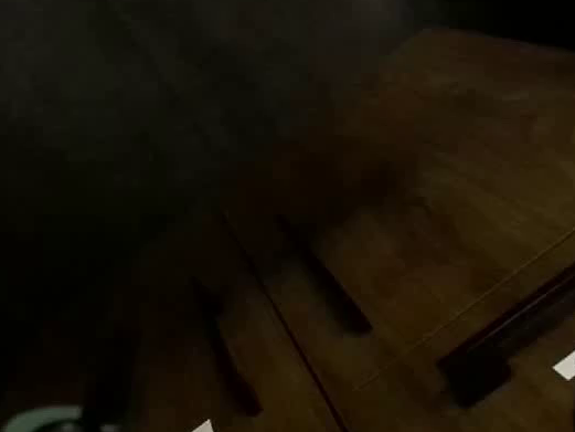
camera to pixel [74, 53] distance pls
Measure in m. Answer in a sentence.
Pixel [74, 53] sits 1.115 m from the camera.
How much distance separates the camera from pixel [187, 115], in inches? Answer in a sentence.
Pixel [187, 115] appears at a camera distance of 46.7 in.
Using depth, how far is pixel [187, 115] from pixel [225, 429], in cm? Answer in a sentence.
Pixel [187, 115] and pixel [225, 429] are 62.1 cm apart.
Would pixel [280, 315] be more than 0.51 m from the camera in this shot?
Yes
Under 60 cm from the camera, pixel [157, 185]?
No
